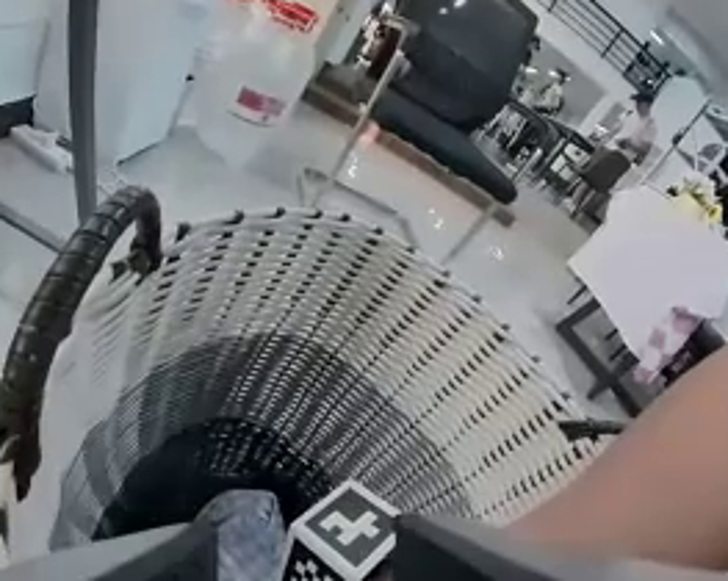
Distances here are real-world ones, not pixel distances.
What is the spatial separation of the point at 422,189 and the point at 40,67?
6.150ft

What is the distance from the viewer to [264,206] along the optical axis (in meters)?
1.243

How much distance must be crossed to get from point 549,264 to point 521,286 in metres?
0.856

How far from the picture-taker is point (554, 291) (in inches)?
95.94

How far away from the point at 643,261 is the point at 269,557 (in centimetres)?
163.7

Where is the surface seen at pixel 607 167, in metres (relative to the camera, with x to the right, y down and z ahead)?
(2.669, -1.356, 4.299)

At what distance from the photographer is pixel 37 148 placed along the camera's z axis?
796 millimetres

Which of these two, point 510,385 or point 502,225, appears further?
point 502,225

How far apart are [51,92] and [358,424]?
106.6 cm

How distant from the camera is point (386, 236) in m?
0.398

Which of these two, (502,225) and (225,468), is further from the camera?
(502,225)

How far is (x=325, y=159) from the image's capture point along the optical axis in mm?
1907

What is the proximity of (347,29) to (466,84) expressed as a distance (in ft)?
5.396

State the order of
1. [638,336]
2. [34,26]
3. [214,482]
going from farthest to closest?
[638,336]
[34,26]
[214,482]

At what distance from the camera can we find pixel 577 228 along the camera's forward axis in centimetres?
451.0

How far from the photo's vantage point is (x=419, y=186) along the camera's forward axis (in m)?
2.340

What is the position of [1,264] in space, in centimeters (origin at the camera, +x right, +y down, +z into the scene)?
(-62.8, -5.7, 57.4)

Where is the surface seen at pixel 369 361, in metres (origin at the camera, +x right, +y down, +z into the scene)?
(0.007, 0.075, 0.442)

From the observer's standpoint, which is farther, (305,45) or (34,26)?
(305,45)

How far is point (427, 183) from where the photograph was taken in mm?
2483

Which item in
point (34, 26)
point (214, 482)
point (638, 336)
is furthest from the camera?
point (638, 336)

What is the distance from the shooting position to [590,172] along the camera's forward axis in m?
4.365

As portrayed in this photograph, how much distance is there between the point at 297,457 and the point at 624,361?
67.70 inches
